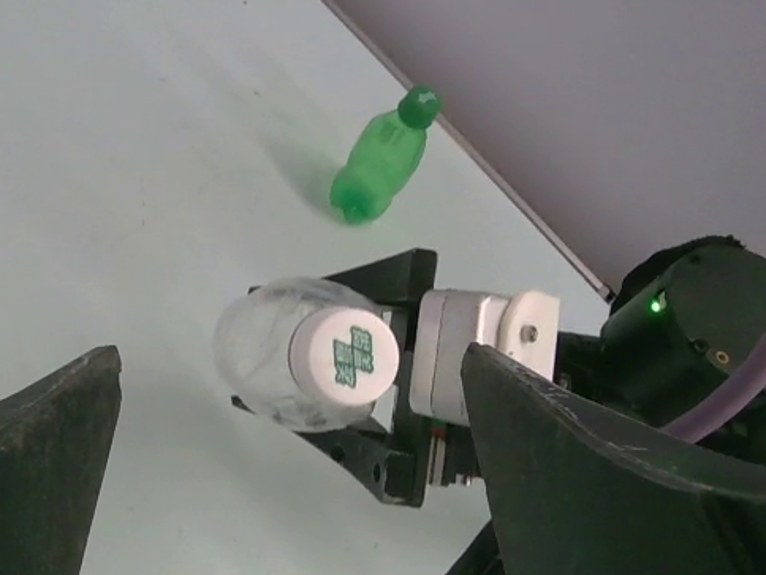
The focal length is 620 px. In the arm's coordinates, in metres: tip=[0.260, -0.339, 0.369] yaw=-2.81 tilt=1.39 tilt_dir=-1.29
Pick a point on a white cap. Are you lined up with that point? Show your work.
White cap: at (344, 349)
Going straight down, the gripper lands at: (156, 539)
Offset right in the picture ≈ 0.024 m
Offset up in the picture ≈ 0.016 m
Picture right, in the arm's axes = (cos(yaw), sin(yaw)) = (cos(-2.81), sin(-2.81)) = (-0.946, -0.326)
Picture up, in the arm's axes = (-sin(yaw), cos(yaw)) = (0.326, -0.946)
Move = offset right × picture right + offset up × picture up = 0.024 × (-0.946, -0.326) + 0.016 × (0.326, -0.946) = (-0.017, -0.023) m
Target = tip + move = (0.260, -0.339) + (-0.017, -0.023) = (0.243, -0.362) m
Distance to move = √((-0.017)² + (-0.023)²) = 0.029 m
Lined up (within 0.02 m)? 0.029 ≥ 0.02, so no
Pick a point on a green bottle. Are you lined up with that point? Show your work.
Green bottle: at (385, 154)
Going straight down, the gripper lands at: (156, 539)
Offset right in the picture ≈ 0.156 m
Offset up in the picture ≈ 0.308 m
Picture right, in the arm's axes = (cos(yaw), sin(yaw)) = (cos(-2.81), sin(-2.81)) = (-0.946, -0.326)
Picture up, in the arm's axes = (-sin(yaw), cos(yaw)) = (0.326, -0.946)
Move = offset right × picture right + offset up × picture up = 0.156 × (-0.946, -0.326) + 0.308 × (0.326, -0.946) = (-0.047, -0.342) m
Target = tip + move = (0.260, -0.339) + (-0.047, -0.342) = (0.213, -0.681) m
Distance to move = √((-0.047)² + (-0.342)²) = 0.345 m
Lined up (within 0.02 m)? 0.345 ≥ 0.02, so no
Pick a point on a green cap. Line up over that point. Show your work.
Green cap: at (421, 103)
Going straight down, the gripper lands at: (156, 539)
Offset right in the picture ≈ 0.161 m
Offset up in the picture ≈ 0.311 m
Picture right, in the arm's axes = (cos(yaw), sin(yaw)) = (cos(-2.81), sin(-2.81)) = (-0.946, -0.326)
Picture up, in the arm's axes = (-sin(yaw), cos(yaw)) = (0.326, -0.946)
Move = offset right × picture right + offset up × picture up = 0.161 × (-0.946, -0.326) + 0.311 × (0.326, -0.946) = (-0.051, -0.347) m
Target = tip + move = (0.260, -0.339) + (-0.051, -0.347) = (0.209, -0.686) m
Distance to move = √((-0.051)² + (-0.347)²) = 0.351 m
Lined up to begin with (within 0.02 m)? 0.351 ≥ 0.02, so no
